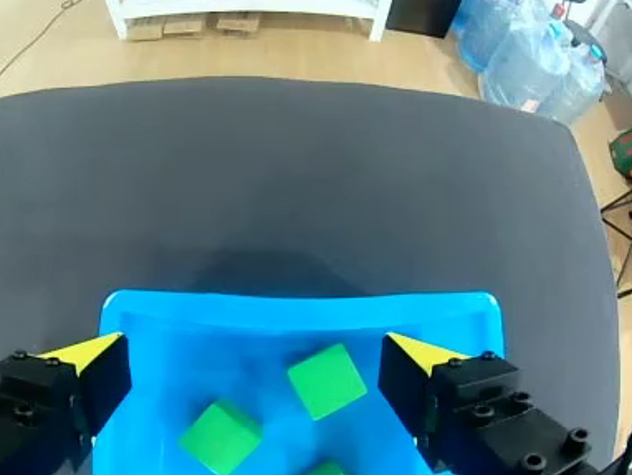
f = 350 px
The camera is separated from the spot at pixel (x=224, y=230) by 21.1 cm.
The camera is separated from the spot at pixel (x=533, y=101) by 104.3 cm.
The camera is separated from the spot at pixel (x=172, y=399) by 16.9 cm.
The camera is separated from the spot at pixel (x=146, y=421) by 14.8 cm.
